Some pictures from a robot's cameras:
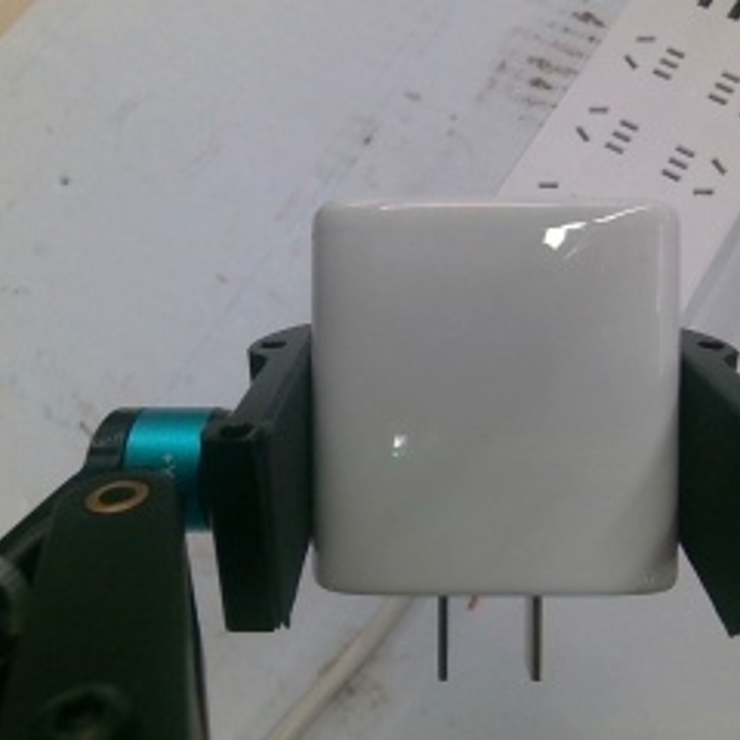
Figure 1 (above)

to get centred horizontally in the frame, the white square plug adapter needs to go left.
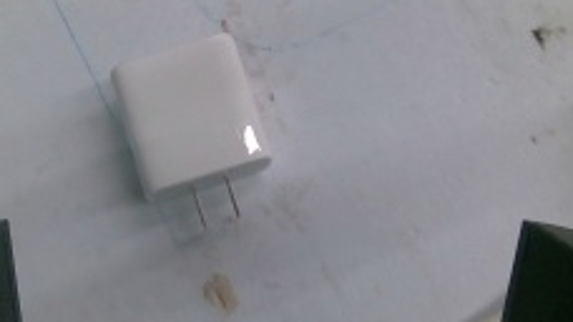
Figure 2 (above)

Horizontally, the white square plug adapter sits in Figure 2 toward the left.
